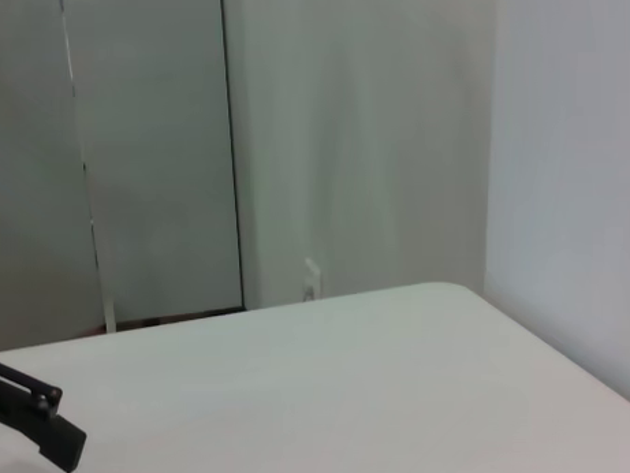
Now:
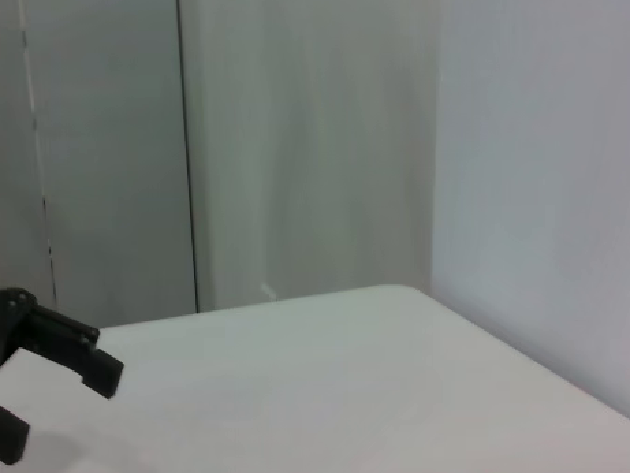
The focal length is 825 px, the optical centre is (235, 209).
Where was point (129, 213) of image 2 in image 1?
[171, 181]
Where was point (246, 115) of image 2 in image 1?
[289, 82]
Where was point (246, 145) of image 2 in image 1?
[289, 113]
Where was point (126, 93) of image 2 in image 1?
[166, 57]
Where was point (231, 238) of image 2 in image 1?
[275, 209]
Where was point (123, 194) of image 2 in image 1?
[165, 162]
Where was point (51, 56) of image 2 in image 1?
[88, 19]
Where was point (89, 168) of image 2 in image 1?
[129, 135]
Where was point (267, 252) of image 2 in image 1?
[310, 226]
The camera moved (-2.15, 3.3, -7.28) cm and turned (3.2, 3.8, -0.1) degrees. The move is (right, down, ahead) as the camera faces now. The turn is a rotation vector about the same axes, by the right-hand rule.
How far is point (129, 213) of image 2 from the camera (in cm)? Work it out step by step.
Same point in image 1: (171, 181)
Lens distortion: small
Without the rotation = (171, 181) rotated by (-3.2, -3.8, 0.1) degrees = (116, 227)
Disparity in y = 227 - 213 = 14 px
Pixels from centre = 227 - 209 = 18 px
Depth = (focal length * move down - pixels from centre * move ahead) / disparity = (825 * 3.3 - 18 * (-7.28)) / 14 = (2722.5 - (-131.04)) / 14 = 2853.54 / 14 = 203.8 cm
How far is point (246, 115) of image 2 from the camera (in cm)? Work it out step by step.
Same point in image 1: (289, 82)
Lens distortion: small
Without the rotation = (289, 82) rotated by (-3.2, -3.8, 0.1) degrees = (234, 129)
Disparity in y = 129 - 115 = 14 px
Pixels from centre = 129 - 209 = -80 px
Depth = (focal length * move down - pixels from centre * move ahead) / disparity = (825 * 3.3 - (-80) * (-7.28)) / 14 = (2722.5 - 582.4) / 14 = 2140.1 / 14 = 152.9 cm
